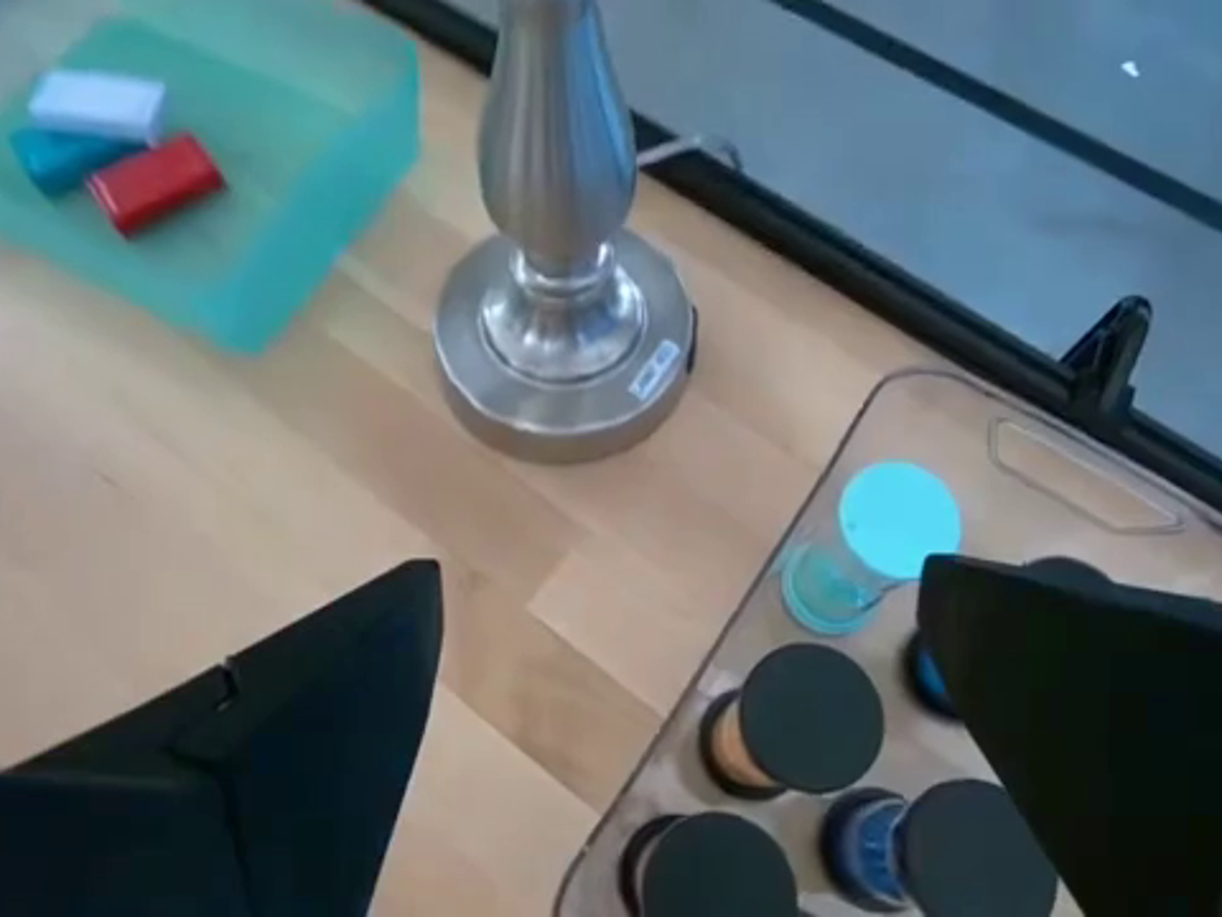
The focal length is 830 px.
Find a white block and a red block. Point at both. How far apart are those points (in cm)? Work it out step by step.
White block: at (92, 103), depth ≈ 44.8 cm
Red block: at (154, 187), depth ≈ 44.6 cm
Gap across the image ≈ 5.9 cm
Depth gap = 44.8 − 44.6 = 0.2 cm
Distance = √(gap across the image² + depth gap²) = √(5.9² + 0.2²) = 5.9 cm
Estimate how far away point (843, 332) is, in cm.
44.6
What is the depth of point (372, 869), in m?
0.08
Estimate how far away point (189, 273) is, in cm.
44.4
